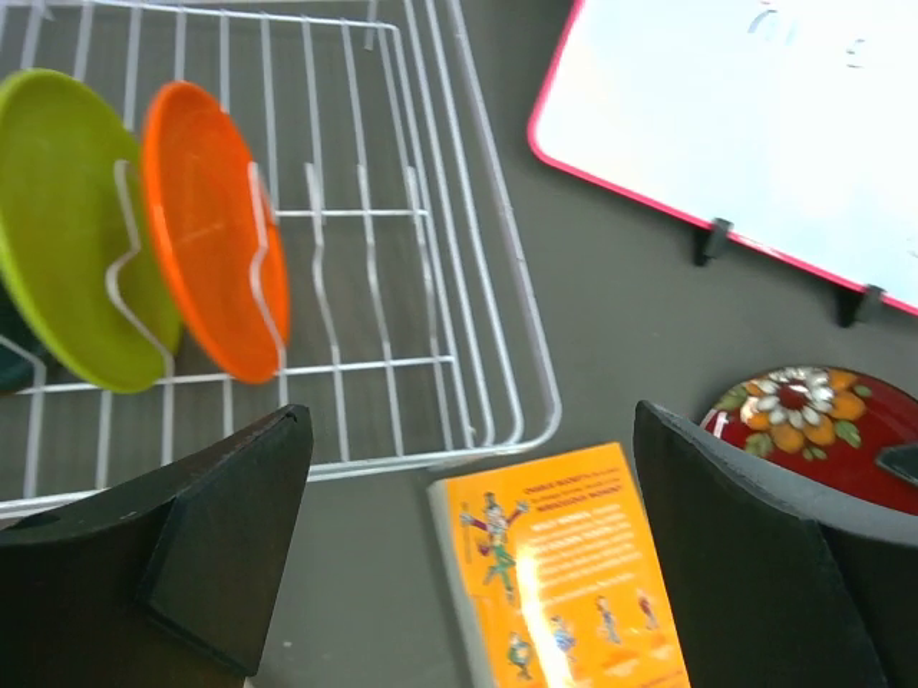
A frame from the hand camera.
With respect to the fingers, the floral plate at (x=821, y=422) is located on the right.
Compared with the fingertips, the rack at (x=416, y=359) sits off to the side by 3 cm to the left.
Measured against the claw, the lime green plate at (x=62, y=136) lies left.
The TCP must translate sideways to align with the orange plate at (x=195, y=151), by 13 cm to the left.
